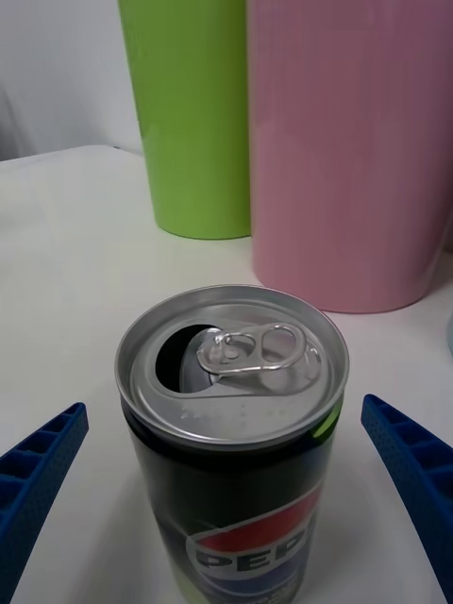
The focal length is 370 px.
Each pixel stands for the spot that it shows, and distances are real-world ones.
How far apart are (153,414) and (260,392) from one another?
0.86 inches

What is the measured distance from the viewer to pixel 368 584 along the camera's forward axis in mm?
130

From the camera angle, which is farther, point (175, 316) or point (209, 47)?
point (209, 47)

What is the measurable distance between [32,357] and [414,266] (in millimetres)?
258

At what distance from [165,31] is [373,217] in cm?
20.9

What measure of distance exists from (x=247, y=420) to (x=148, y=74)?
0.320 meters

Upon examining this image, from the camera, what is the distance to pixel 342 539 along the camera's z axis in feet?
0.468

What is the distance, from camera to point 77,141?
89.1 centimetres

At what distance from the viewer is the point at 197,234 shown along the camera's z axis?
372mm

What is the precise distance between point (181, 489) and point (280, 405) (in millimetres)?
27

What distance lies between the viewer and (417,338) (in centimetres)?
23.8

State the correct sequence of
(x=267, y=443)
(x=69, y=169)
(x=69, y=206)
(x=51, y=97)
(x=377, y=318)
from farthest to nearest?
(x=51, y=97) → (x=69, y=169) → (x=69, y=206) → (x=377, y=318) → (x=267, y=443)

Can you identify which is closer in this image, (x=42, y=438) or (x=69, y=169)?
(x=42, y=438)

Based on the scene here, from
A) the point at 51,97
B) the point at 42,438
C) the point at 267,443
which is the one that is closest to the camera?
the point at 267,443

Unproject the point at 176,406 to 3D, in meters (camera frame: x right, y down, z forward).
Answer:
(-0.009, 0.020, 0.074)

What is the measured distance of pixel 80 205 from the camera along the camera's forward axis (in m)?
0.479

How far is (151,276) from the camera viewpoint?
1.050ft

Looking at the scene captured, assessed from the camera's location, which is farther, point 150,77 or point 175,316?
point 150,77

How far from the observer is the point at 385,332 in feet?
0.799

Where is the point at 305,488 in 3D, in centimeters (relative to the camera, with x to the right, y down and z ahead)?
(1.8, 4.0, 8.1)

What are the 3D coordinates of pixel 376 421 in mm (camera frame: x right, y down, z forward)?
(54, 41, 129)

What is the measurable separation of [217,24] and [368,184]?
168 millimetres

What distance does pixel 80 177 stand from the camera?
23.05 inches
